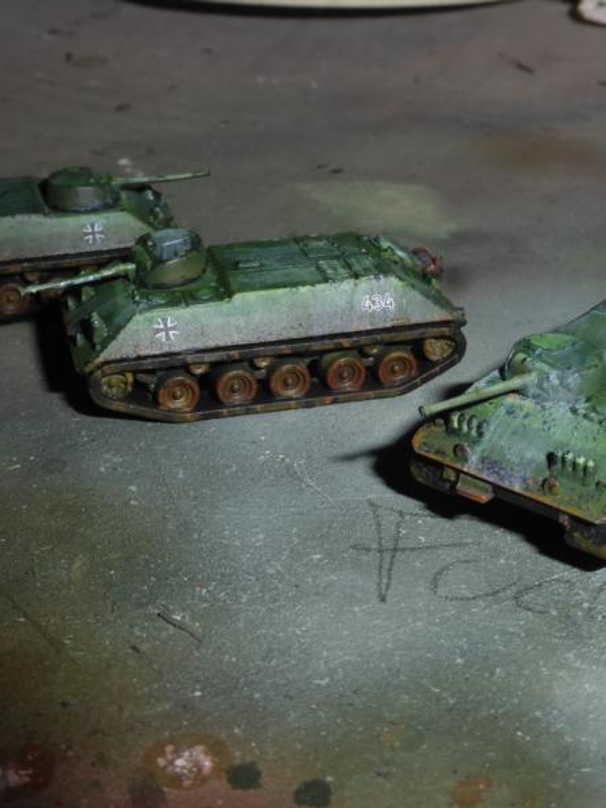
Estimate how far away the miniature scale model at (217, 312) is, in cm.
20.0
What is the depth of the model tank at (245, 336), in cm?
20.0
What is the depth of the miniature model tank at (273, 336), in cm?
20.0
